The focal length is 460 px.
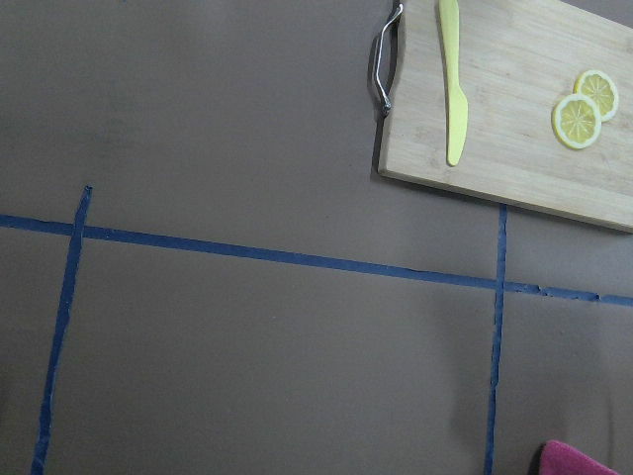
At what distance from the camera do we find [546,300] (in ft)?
1.595

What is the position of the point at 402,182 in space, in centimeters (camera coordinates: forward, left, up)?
(45.4, -8.4, 5.7)

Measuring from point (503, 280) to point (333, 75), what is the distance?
0.882 ft

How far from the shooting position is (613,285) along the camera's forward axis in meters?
0.512

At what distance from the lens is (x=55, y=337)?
0.362 metres

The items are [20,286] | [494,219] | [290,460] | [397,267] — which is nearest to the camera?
[20,286]

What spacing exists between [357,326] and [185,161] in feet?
0.703

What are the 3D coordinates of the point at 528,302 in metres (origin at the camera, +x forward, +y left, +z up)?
(0.480, -0.221, -0.065)

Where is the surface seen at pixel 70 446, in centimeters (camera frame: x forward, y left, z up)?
(35.7, 19.2, -16.1)

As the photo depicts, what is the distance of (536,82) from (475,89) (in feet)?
0.255

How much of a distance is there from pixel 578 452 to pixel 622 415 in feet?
0.297

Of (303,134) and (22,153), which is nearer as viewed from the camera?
(22,153)

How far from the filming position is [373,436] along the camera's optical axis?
1.383 ft

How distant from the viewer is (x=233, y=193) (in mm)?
410

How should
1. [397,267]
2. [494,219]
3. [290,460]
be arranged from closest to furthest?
[290,460] < [397,267] < [494,219]

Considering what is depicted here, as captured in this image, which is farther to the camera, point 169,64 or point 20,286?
point 169,64

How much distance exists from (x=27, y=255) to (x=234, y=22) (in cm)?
27.0

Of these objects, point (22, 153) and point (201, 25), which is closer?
point (22, 153)

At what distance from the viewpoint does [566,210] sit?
0.486 meters

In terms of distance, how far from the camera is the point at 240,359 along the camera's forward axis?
15.63 inches

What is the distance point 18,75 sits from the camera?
1.223ft

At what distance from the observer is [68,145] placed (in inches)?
14.87

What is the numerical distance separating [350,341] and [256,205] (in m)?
0.152
